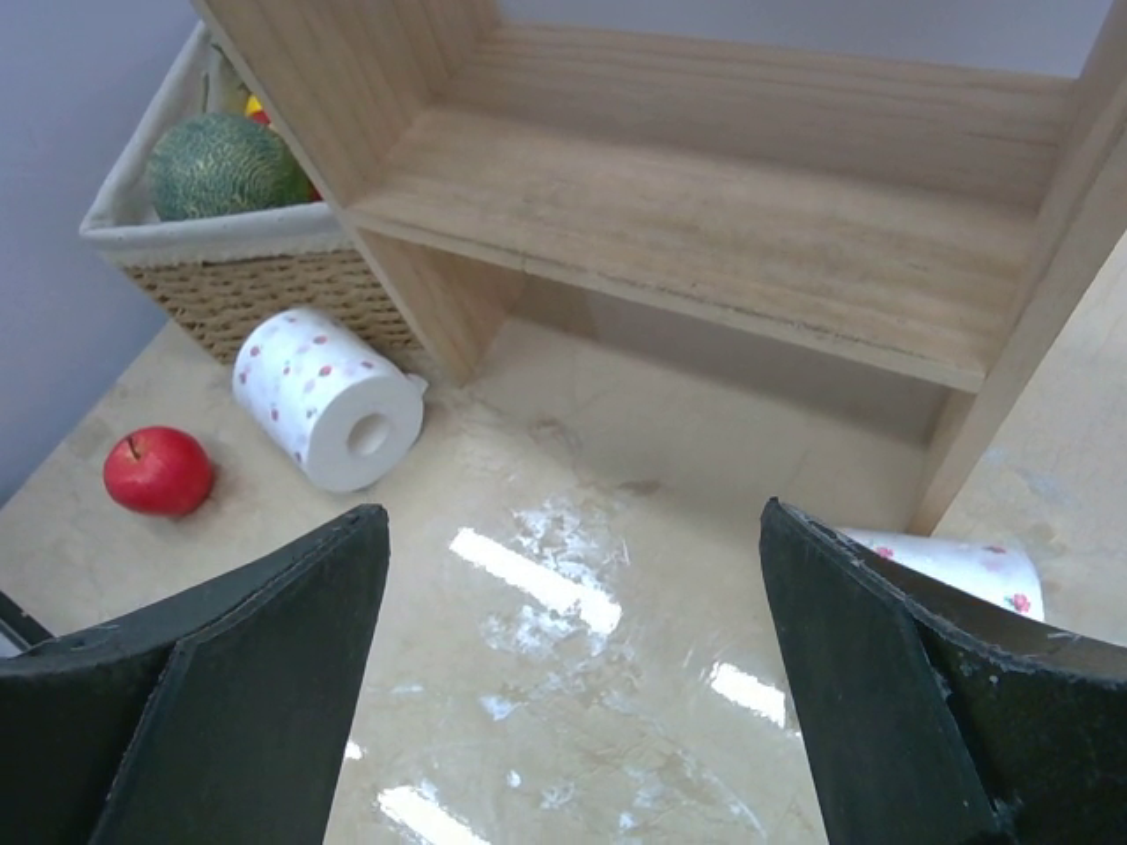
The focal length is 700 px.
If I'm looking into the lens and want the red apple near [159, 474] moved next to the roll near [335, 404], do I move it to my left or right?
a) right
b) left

b)

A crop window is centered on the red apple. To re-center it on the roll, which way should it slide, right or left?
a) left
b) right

b)

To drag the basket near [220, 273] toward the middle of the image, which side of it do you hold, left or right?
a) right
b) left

a)

